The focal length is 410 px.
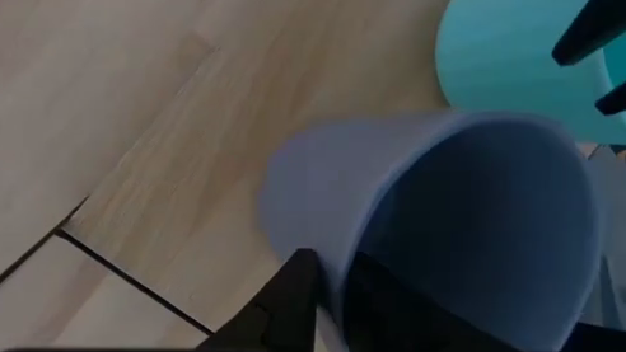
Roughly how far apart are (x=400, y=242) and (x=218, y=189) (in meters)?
0.087

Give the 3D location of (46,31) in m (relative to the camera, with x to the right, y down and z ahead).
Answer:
(-0.131, -0.071, 0.198)

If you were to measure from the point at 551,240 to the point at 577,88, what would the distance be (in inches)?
2.14

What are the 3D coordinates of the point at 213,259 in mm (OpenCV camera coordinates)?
(-49, 41, 197)

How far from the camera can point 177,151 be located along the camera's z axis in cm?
18.5

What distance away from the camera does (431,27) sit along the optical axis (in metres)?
0.226

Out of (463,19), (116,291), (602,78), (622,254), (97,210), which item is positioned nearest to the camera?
(602,78)

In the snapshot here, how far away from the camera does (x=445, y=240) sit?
16.2 cm

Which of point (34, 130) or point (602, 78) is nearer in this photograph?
point (602, 78)

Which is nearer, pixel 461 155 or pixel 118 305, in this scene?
pixel 461 155

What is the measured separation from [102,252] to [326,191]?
0.120m

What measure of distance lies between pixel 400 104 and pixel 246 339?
0.186 meters

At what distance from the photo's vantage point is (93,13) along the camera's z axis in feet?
0.669

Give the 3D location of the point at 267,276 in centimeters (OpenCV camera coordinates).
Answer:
(-2.3, 5.2, 20.9)

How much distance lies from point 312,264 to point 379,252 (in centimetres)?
9.2

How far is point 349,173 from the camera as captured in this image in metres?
0.111

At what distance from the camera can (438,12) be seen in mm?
226

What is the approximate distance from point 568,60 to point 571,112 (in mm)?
60

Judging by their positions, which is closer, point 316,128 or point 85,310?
point 316,128

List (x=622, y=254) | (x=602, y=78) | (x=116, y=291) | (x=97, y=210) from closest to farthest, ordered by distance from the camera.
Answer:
1. (x=602, y=78)
2. (x=97, y=210)
3. (x=116, y=291)
4. (x=622, y=254)

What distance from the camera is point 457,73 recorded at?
204 mm

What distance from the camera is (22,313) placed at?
207 millimetres

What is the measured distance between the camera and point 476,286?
0.480ft
